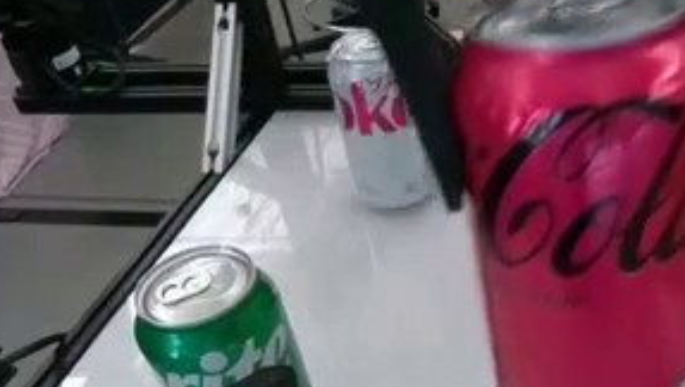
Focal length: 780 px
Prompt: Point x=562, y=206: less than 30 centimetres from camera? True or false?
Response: true

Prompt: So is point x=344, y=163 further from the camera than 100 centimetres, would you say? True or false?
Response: false

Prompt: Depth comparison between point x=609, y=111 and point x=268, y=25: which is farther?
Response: point x=268, y=25

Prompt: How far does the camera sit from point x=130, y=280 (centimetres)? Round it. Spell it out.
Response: sixty-one centimetres

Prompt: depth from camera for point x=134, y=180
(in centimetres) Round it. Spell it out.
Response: two hundred sixty-eight centimetres

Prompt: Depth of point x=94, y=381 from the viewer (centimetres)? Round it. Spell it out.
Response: fifty-two centimetres

